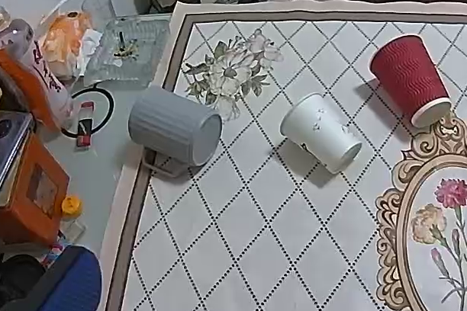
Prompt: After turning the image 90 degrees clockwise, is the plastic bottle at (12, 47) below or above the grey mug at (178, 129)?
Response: Above

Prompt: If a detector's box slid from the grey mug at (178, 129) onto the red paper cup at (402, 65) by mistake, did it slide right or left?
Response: Right

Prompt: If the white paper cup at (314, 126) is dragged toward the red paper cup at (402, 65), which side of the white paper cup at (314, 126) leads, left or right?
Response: Right

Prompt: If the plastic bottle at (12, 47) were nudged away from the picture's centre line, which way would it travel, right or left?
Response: Left

